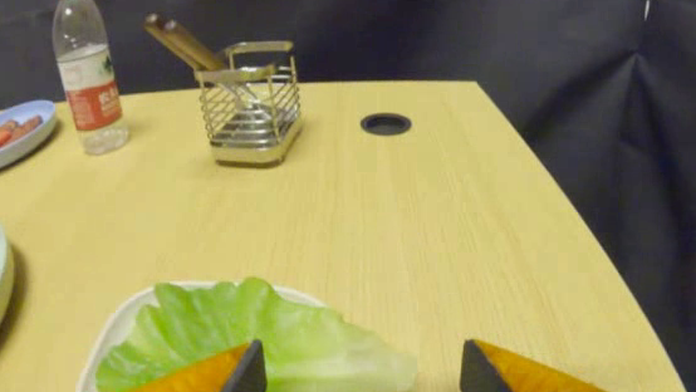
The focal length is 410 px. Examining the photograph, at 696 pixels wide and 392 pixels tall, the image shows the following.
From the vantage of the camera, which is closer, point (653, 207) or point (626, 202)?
point (653, 207)

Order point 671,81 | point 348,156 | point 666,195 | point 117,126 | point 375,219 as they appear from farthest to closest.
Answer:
point 666,195 > point 671,81 > point 117,126 > point 348,156 > point 375,219

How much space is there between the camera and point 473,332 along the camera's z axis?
207 mm

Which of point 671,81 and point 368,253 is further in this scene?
point 671,81

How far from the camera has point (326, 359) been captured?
17.3 cm

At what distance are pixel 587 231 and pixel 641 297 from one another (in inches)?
20.70

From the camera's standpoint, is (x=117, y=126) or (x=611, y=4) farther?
(x=611, y=4)

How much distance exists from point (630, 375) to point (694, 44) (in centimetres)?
59.7

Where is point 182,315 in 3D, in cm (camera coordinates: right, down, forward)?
(-8.9, 7.5, 19.5)

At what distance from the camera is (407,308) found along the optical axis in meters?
0.227

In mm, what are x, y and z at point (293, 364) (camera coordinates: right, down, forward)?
(-26, 90, 171)

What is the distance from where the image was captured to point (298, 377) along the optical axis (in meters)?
0.165

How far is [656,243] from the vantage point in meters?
0.563

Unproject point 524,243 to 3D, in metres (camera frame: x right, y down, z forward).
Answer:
(0.125, 0.040, 0.269)

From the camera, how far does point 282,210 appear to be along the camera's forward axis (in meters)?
0.318

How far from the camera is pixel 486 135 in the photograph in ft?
1.361

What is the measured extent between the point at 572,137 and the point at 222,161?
642mm

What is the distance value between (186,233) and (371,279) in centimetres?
14.9

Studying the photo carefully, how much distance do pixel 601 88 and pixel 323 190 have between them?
607mm

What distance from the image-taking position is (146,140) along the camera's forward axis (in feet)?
1.481

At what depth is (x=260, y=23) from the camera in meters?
0.624

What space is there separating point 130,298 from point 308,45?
1.862 feet

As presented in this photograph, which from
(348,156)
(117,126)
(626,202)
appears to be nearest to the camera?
(348,156)
